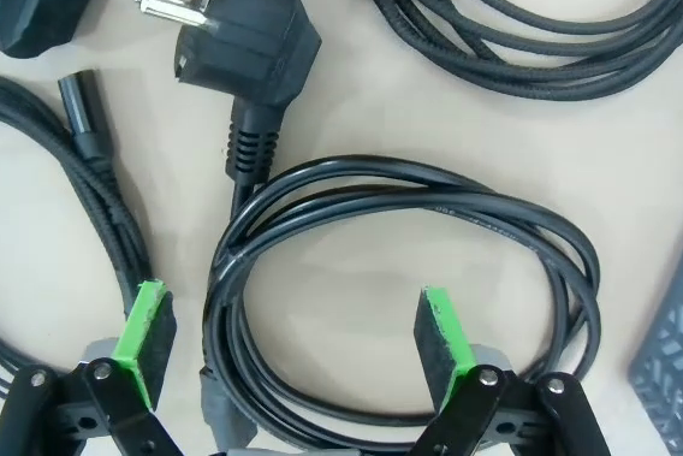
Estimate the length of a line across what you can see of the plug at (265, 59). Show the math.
Actual size ~ 3.4 cm
Edge pixels: (207, 87), (317, 35)
Size in the image = sqrt((317 - 207)**2 + (87 - 35)**2) = 122 px
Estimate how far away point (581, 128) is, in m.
0.151
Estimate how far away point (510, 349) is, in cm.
18.0
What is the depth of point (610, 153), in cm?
15.4
